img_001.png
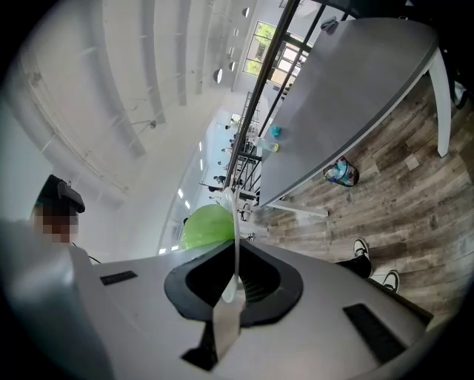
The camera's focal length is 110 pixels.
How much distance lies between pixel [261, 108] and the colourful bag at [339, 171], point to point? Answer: roughly 536 centimeters
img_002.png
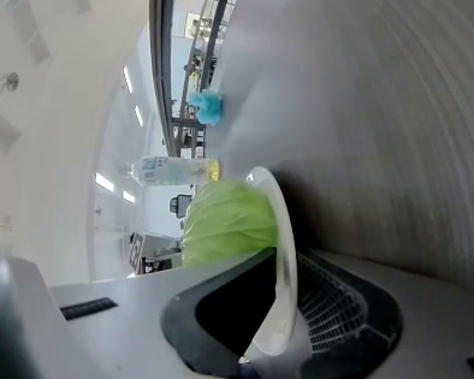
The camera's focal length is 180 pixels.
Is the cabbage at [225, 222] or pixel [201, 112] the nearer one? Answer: the cabbage at [225, 222]
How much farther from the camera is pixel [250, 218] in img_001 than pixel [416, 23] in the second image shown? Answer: 330 centimeters
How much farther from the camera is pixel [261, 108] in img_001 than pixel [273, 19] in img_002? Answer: 451 centimeters
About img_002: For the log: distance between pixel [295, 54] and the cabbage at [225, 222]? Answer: roughly 13 centimeters
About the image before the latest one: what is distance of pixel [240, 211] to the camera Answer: roughly 364 centimeters
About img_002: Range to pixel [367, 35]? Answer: roughly 5 centimeters
